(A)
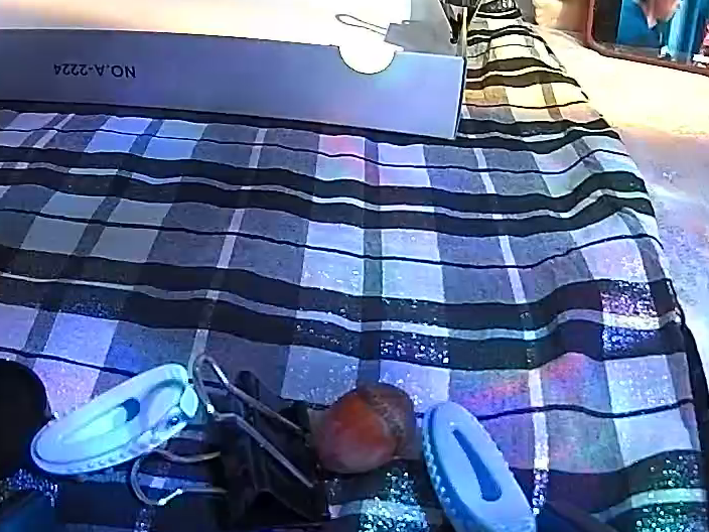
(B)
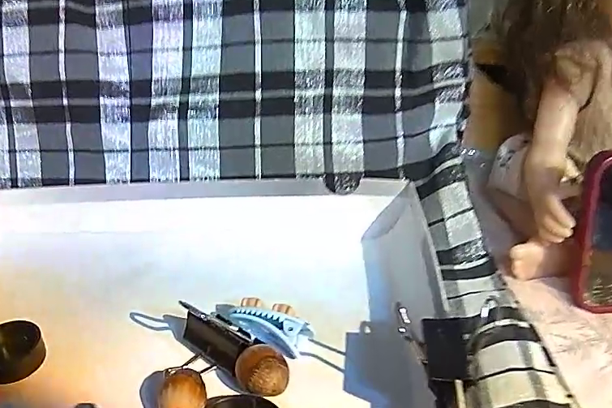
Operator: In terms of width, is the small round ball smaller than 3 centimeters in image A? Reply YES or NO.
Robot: YES.
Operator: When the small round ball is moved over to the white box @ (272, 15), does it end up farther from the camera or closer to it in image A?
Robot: Farther.
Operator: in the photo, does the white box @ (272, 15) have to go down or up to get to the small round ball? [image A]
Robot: Down.
